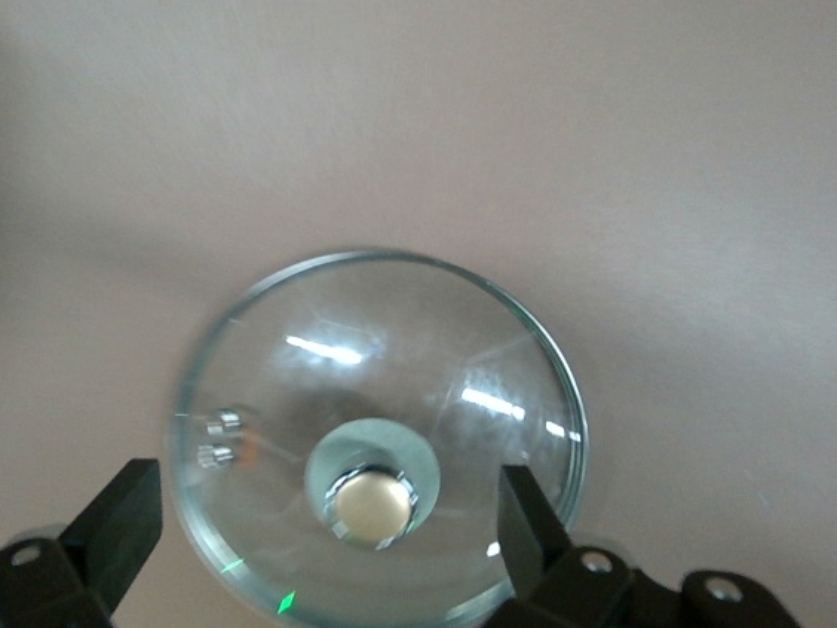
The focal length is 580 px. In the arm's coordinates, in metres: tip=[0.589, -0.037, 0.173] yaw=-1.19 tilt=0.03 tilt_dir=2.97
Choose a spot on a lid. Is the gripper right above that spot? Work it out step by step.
Lid: at (334, 348)
Where the gripper would land: (354, 352)
Gap right in the image ≈ -0.012 m
Gap up in the image ≈ 0.003 m
Image right, in the arm's axes = (cos(yaw), sin(yaw)) = (cos(-1.19), sin(-1.19)) = (0.372, -0.928)
Image up, in the arm's axes = (-sin(yaw), cos(yaw)) = (0.928, 0.372)
Move = gap right * image right + gap up * image up = -0.012 * (0.372, -0.928) + 0.003 * (0.928, 0.372) = (-0.002, 0.012) m
Goal = tip + move = (0.589, -0.037) + (-0.002, 0.012) = (0.587, -0.025) m
Distance to move = sqrt((-0.002)^2 + 0.012^2) = 0.012 m
Lined up (within 0.02 m)? 0.012 < 0.02, so yes
